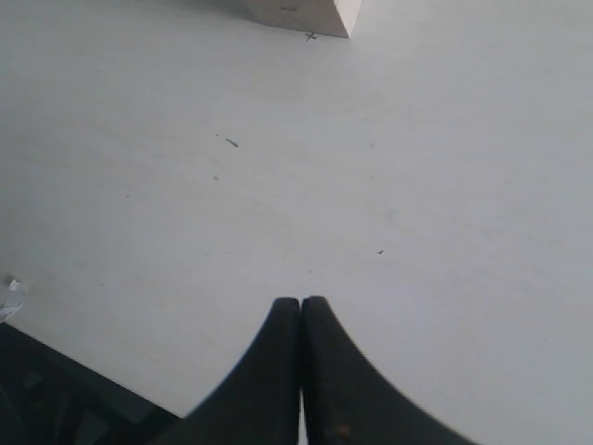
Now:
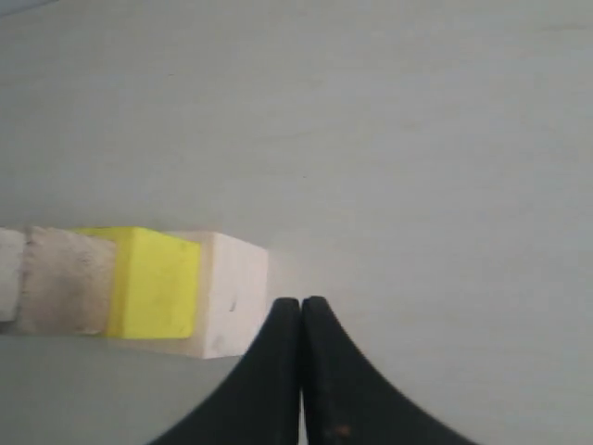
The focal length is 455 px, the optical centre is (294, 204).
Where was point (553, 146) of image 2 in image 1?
out of view
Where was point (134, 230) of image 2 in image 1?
out of view
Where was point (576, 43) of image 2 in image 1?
out of view
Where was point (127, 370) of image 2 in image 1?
[210, 47]
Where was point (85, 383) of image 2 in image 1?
[164, 56]
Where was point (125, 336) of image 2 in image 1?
out of view
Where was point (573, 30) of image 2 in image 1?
out of view
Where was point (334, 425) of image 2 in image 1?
on the gripper
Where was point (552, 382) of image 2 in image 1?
out of view
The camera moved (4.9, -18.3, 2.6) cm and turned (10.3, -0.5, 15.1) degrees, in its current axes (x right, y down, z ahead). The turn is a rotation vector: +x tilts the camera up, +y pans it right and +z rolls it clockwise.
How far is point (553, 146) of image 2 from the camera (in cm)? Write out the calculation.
Same point in image 1: out of view, so can't triangulate
Depth by eye ≈ 30.4 cm
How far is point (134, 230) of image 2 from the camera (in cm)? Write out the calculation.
Same point in image 1: out of view, so can't triangulate
Depth by eye ≈ 24.6 cm
